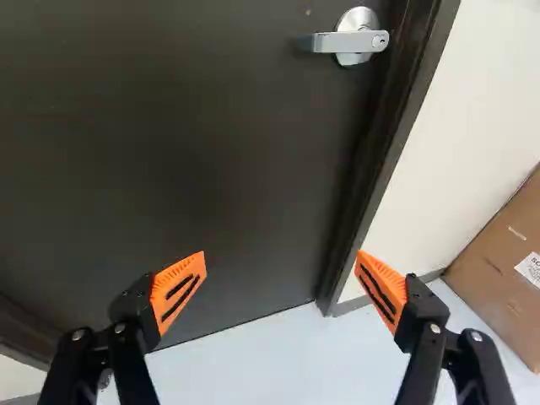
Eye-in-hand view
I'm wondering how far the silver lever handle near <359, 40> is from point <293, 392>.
95.4 centimetres

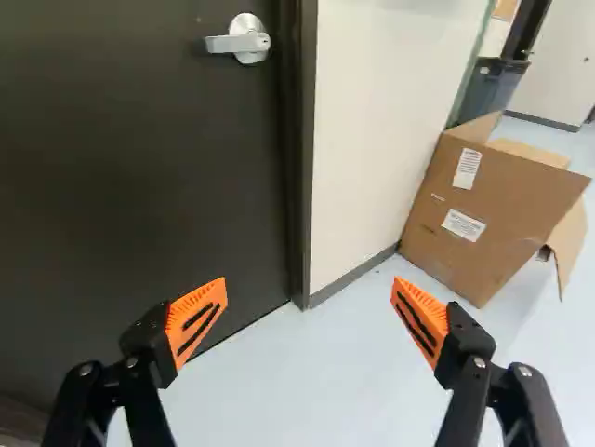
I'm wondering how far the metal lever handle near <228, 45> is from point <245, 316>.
85.0 centimetres

